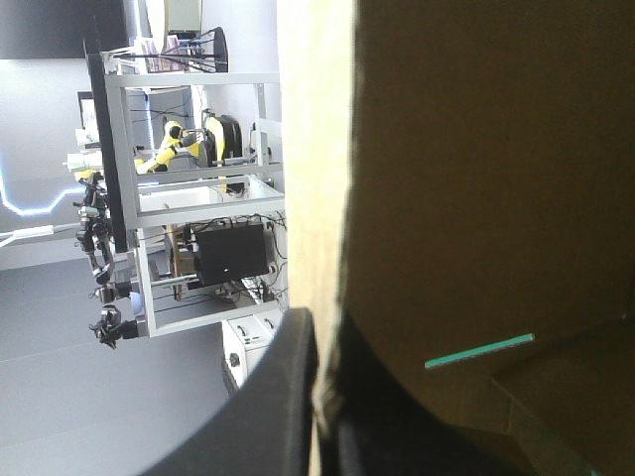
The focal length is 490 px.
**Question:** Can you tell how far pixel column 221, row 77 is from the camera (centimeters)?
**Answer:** about 177.3 centimeters

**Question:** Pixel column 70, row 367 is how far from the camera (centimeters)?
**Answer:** about 267.8 centimeters

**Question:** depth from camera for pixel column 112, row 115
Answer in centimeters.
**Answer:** about 150.0 centimeters

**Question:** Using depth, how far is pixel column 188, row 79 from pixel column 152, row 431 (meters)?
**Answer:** about 1.603 meters

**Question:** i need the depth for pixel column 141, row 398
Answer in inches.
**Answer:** about 97.5 inches

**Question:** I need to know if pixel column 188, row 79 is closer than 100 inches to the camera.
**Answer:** yes

